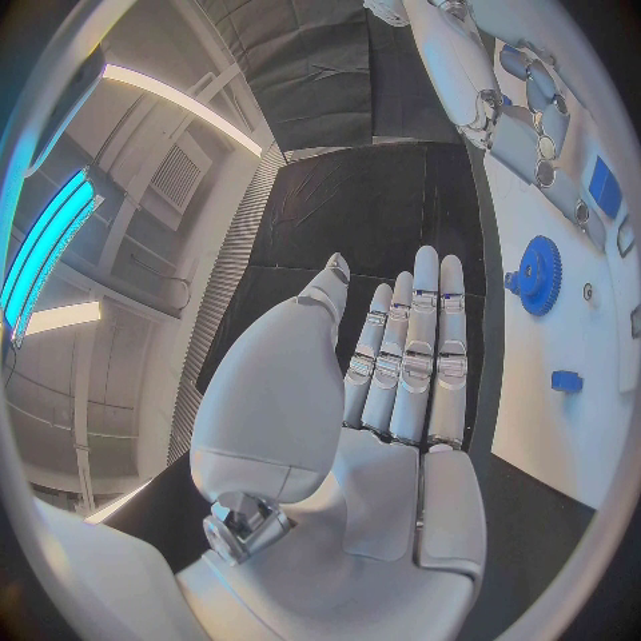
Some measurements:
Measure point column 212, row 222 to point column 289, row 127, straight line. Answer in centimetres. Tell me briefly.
My estimate is 104.7 cm.
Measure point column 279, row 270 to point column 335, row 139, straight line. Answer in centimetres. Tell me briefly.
My estimate is 83.5 cm.
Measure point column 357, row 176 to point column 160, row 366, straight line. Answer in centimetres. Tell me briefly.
My estimate is 208.7 cm.
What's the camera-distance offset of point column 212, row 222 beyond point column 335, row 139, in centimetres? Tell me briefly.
51.5 cm more distance.
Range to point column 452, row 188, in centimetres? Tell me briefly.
Around 63.8 cm.
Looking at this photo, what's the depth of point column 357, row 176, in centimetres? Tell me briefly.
Close to 88.8 cm.
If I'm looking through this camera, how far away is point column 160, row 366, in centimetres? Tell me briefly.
Looks like 133.6 cm.
